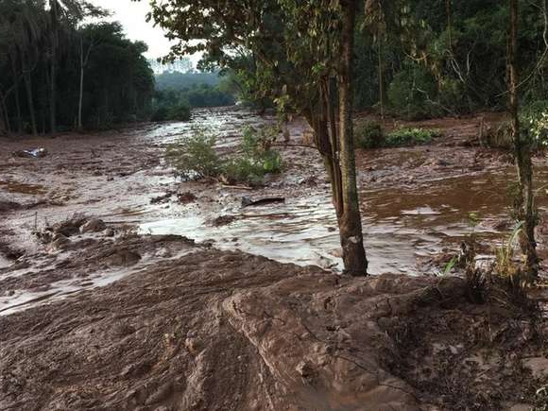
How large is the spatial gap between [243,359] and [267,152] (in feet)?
6.68

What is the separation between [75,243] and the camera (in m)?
5.73

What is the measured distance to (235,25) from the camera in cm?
403

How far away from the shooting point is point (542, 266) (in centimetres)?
453

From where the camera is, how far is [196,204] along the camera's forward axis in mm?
8928

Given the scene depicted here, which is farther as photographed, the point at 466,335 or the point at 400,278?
the point at 400,278

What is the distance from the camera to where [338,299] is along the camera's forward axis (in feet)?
10.3

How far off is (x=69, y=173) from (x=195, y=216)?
27.7ft

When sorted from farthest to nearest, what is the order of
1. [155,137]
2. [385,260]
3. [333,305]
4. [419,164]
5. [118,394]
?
[155,137], [419,164], [385,260], [333,305], [118,394]

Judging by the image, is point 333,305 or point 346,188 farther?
point 346,188

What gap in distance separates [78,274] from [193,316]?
74.4 inches

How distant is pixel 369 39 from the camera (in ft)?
14.3

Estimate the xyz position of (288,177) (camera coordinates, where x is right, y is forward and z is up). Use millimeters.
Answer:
(312, 11410, 616)

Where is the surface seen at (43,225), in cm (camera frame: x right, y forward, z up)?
(-341, 754, -30)

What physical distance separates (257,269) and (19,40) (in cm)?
3088

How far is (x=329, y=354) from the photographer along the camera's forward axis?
8.54 feet

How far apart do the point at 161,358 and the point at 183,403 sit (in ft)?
1.41

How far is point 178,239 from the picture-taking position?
5.55 m

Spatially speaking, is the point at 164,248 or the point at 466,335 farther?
the point at 164,248

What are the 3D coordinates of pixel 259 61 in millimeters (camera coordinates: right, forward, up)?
(-112, 3936, 1081)

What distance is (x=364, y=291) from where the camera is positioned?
3.29 m

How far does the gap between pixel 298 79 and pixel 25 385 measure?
8.96 feet

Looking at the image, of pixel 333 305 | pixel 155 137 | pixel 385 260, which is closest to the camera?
pixel 333 305
